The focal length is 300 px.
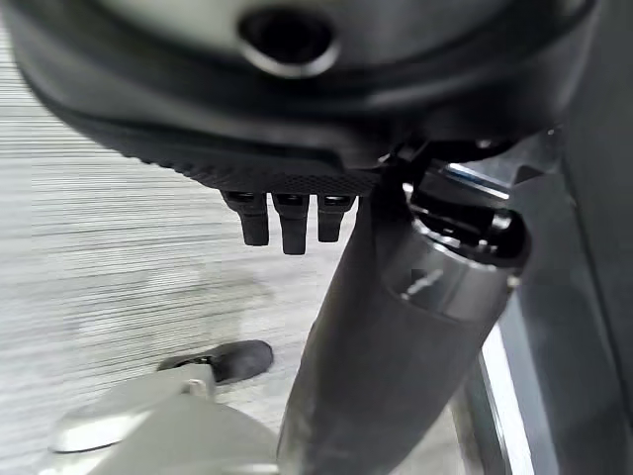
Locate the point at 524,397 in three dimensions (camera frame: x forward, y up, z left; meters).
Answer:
(0.544, -0.269, -0.352)

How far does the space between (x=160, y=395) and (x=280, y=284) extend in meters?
0.317

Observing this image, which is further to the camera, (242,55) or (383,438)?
(383,438)

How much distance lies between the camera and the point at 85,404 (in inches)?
18.72

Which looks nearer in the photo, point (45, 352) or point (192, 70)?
point (192, 70)

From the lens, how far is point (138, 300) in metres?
0.519

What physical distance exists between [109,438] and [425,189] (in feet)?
1.012

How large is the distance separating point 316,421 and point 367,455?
0.021 metres

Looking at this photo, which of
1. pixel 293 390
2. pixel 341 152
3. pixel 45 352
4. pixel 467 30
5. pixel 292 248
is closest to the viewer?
pixel 467 30

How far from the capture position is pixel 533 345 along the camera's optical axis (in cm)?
56.9

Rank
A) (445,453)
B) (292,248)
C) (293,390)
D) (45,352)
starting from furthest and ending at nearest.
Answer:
(445,453) → (45,352) → (292,248) → (293,390)

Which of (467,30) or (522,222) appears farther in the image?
(522,222)

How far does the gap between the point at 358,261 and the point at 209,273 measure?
0.528 m

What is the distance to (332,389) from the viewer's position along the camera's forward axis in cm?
10.1

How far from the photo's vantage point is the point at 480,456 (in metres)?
0.665

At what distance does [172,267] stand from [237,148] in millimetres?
549

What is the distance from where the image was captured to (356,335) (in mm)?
89

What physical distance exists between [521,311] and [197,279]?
0.614 m

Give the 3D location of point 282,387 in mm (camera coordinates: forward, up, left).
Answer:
(569, -262, 92)

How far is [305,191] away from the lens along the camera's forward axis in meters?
0.091

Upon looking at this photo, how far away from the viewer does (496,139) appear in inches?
2.48

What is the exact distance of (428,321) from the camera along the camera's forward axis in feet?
0.251

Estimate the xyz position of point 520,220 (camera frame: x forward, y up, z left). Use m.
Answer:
(0.077, 0.007, -0.049)
